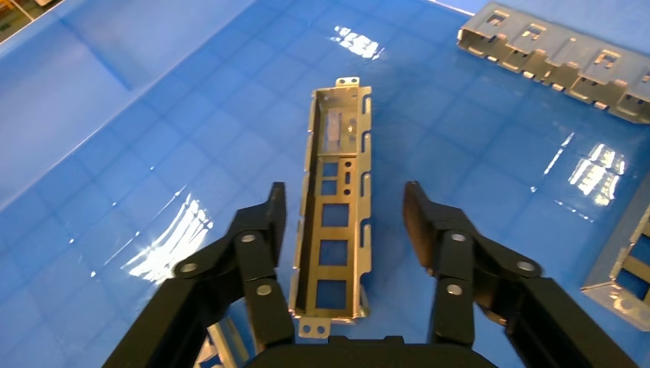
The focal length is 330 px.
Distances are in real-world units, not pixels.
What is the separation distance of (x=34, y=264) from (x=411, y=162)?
23.3 cm

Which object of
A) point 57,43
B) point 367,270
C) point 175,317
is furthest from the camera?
point 57,43

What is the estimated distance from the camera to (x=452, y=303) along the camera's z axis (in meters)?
0.09

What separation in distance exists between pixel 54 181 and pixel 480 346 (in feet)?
0.91

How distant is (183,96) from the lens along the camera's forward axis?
241 mm

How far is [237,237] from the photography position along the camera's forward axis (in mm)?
119

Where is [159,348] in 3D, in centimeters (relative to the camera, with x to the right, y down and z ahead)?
(-3.8, 3.7, 7.6)

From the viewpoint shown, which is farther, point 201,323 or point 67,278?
point 67,278

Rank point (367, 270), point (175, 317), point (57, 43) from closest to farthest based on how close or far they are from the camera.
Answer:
1. point (175, 317)
2. point (367, 270)
3. point (57, 43)

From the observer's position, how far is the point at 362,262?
0.15 meters

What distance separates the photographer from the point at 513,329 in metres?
0.10

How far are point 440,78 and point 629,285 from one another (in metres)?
0.14

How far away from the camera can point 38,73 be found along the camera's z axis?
0.655 ft

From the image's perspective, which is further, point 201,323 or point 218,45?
point 218,45

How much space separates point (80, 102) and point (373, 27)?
0.688ft

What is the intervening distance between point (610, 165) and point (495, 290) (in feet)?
0.39

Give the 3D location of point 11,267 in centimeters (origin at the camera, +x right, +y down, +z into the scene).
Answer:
(-19.2, 4.8, 20.2)

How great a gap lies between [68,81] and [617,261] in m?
0.31

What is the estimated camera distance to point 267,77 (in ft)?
0.77

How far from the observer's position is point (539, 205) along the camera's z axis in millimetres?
166

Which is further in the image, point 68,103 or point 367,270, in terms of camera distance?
point 68,103

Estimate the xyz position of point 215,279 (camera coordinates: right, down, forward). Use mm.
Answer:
(-34, 29, 104)

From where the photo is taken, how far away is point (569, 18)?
0.637 ft
